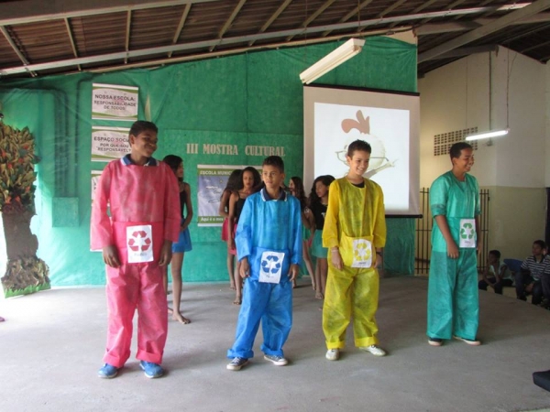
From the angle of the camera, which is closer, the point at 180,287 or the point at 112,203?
the point at 112,203

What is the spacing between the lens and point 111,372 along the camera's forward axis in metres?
2.64

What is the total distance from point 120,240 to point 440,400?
6.38ft

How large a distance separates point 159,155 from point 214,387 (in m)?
3.85

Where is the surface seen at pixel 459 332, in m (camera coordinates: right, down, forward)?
(1.37, 0.94, 3.39)

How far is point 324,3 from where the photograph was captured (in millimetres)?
5359

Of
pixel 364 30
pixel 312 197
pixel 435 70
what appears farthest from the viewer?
pixel 435 70

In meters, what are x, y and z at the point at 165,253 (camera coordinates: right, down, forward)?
(-0.66, 0.28, 2.74)

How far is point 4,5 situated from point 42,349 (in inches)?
104

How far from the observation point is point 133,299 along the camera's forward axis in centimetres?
269

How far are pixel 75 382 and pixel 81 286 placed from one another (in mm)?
3262

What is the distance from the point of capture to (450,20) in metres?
7.24

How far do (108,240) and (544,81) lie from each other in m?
10.5

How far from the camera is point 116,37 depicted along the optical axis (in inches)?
195

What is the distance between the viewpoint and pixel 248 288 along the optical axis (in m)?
2.81

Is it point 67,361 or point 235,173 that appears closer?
point 67,361

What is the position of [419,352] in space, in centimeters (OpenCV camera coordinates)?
(100, 101, 315)

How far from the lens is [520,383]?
2609mm

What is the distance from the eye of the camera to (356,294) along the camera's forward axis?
10.2 feet

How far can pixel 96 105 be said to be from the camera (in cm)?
561

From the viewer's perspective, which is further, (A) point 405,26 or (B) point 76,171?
(A) point 405,26

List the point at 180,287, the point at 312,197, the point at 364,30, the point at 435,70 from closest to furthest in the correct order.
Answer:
the point at 180,287, the point at 312,197, the point at 364,30, the point at 435,70

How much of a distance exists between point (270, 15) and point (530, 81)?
7165 millimetres
